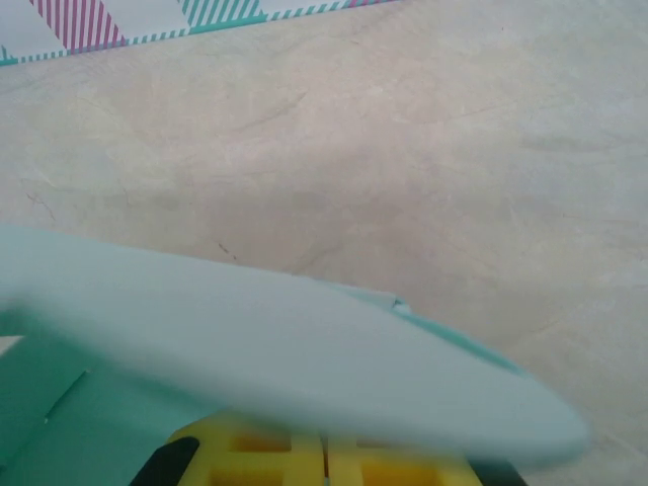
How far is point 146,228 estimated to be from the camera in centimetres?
25.7

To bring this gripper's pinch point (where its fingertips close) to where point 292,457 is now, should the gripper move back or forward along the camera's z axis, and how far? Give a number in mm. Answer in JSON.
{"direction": "back", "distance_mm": 34}

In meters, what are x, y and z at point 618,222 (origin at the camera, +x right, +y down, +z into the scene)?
(0.139, -0.010, 0.183)

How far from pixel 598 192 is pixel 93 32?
522mm

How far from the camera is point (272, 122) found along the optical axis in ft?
0.94

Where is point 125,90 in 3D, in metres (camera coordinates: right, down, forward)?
(-0.180, -0.143, 0.366)

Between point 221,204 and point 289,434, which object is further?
point 221,204

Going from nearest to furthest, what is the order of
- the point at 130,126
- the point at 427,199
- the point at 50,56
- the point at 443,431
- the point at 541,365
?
the point at 443,431 → the point at 541,365 → the point at 427,199 → the point at 130,126 → the point at 50,56

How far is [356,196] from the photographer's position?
22.9cm

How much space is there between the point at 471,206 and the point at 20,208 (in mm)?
324

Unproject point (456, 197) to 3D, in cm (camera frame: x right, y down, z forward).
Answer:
(7.3, -2.5, 21.2)

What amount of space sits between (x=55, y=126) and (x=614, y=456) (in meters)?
0.45

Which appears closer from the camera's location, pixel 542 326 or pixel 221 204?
pixel 542 326

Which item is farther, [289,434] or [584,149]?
[584,149]

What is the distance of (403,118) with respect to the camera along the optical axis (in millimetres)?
256

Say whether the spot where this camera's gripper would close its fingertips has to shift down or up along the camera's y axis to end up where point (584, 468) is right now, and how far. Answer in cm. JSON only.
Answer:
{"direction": "down", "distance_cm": 4.3}

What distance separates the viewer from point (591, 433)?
0.14m

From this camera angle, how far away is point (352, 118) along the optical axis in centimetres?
26.8

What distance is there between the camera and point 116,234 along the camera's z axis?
260mm

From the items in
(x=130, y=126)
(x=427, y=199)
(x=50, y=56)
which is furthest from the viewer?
(x=50, y=56)

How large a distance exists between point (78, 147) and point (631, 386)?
0.39 metres

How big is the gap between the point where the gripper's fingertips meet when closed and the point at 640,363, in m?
0.13

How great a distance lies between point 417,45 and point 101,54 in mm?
337

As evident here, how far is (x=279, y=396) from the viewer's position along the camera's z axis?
78 mm

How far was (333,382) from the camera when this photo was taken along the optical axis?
83 millimetres

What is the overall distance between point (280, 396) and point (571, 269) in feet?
0.51

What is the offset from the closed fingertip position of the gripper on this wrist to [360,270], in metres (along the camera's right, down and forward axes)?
(0.020, -0.022, 0.109)
